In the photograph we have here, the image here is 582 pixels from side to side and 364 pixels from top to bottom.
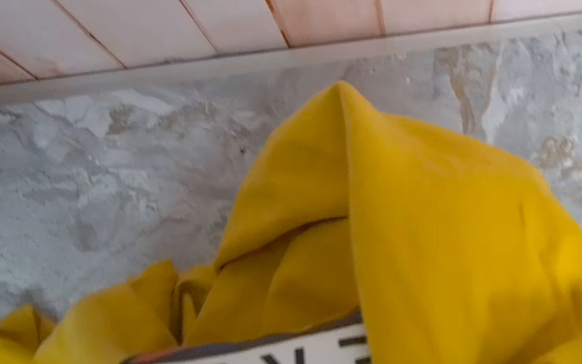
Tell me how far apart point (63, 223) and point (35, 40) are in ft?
0.38

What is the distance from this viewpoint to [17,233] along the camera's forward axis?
0.31 metres

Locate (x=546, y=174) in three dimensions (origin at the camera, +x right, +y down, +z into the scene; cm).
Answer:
(13.8, -0.4, 21.7)

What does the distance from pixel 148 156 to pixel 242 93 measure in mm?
66

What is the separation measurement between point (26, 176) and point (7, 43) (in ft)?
0.27

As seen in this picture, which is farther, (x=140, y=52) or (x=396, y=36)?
(x=140, y=52)

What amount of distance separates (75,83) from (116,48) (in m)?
0.04

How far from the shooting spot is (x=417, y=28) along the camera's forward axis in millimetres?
286

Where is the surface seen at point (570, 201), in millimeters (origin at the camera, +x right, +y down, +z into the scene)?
(147, 9, 208)

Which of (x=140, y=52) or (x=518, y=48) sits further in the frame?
(x=140, y=52)

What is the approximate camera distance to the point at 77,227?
11.78 inches

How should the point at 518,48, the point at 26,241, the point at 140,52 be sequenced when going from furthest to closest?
the point at 140,52
the point at 26,241
the point at 518,48

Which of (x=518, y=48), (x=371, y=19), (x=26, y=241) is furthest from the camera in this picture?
(x=26, y=241)

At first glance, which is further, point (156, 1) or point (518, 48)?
point (156, 1)

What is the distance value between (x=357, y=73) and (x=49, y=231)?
0.20 meters

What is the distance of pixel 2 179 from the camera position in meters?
0.33

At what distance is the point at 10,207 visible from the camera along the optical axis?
0.32 metres

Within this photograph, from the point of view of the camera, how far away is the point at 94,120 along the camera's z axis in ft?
1.05

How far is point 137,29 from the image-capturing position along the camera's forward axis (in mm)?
318

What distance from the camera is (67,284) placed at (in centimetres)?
28.9

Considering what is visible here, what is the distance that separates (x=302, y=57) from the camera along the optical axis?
290mm

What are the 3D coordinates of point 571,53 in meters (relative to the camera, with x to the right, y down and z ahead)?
(0.163, -0.071, 0.233)

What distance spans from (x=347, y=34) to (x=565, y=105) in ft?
0.48
